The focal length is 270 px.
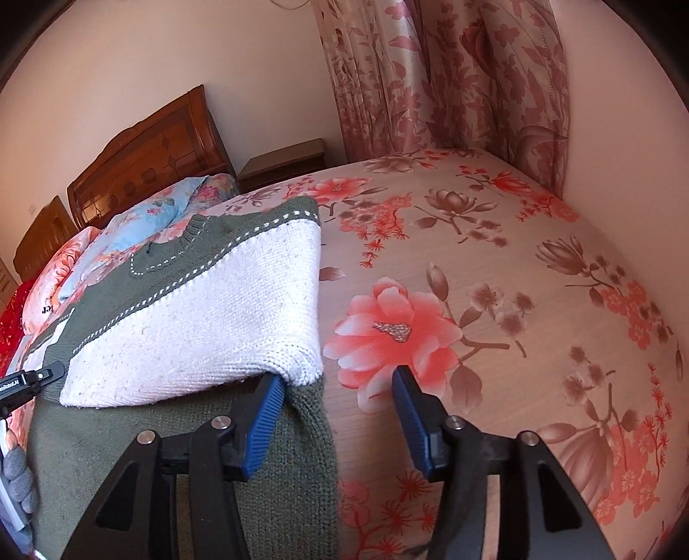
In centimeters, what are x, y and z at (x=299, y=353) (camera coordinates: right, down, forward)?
(-1.8, 2.4, 11.6)

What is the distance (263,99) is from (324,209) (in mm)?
1480

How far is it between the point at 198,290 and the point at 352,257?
0.395ft

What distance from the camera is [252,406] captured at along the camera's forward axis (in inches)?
3.37

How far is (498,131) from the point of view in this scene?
0.907 ft

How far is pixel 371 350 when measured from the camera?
0.145 metres

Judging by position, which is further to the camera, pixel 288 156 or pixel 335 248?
pixel 288 156

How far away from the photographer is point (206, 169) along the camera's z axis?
52.50 inches

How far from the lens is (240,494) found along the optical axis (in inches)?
3.62

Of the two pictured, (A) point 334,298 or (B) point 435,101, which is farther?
(B) point 435,101

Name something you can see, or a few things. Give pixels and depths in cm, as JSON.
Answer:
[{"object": "floral bedsheet", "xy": [495, 302], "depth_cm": 14.6}, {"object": "sweater", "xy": [194, 319], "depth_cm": 15.8}]

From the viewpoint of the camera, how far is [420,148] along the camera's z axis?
33.9 cm

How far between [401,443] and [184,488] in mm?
116

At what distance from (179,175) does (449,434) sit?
181.9cm

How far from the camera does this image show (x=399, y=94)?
28.1 centimetres

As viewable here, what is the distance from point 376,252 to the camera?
201 millimetres

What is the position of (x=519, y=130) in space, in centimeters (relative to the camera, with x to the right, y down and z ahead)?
(23.0, -21.8, 22.8)
